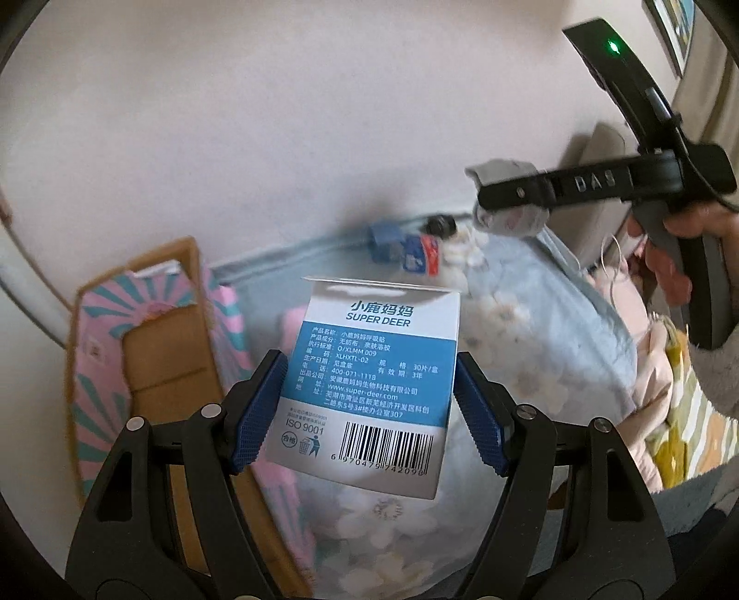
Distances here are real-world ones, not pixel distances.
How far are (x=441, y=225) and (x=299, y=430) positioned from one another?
0.362 metres

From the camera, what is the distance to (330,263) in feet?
1.252

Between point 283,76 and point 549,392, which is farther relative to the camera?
point 549,392

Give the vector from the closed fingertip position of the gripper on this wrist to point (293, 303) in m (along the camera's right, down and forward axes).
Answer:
(-0.095, -0.035, 0.220)

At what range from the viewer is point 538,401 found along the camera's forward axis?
28.3cm

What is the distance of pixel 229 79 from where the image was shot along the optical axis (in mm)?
154

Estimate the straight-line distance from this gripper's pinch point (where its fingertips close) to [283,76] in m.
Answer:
0.237

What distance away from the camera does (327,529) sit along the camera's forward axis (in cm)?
21.0

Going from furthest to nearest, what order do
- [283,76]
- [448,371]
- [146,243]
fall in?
1. [146,243]
2. [283,76]
3. [448,371]

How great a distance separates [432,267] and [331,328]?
0.287m

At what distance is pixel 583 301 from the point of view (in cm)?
36.2

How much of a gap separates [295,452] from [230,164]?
0.251 m

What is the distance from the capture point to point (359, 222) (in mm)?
347

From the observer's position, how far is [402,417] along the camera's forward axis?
0.096m

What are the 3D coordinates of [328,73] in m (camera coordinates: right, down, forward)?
(-0.034, -0.196, 0.180)

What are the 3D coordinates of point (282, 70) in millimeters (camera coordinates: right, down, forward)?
(-71, -191, 165)

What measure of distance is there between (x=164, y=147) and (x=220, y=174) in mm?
66

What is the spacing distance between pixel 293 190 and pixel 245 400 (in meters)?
0.249

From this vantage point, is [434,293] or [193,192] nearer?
[434,293]

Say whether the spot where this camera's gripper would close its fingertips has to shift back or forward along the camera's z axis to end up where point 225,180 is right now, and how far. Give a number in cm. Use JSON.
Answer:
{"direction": "forward", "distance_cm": 10.4}

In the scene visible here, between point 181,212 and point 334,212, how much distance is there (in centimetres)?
17.6

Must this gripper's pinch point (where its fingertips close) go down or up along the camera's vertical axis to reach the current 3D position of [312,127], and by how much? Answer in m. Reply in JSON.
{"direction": "up", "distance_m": 0.198}

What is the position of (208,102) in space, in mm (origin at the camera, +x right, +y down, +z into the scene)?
(-134, -168, 163)

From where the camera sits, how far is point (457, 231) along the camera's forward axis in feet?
1.347

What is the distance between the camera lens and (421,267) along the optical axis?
1.251 feet

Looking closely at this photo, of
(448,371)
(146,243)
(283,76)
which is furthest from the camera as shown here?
(146,243)
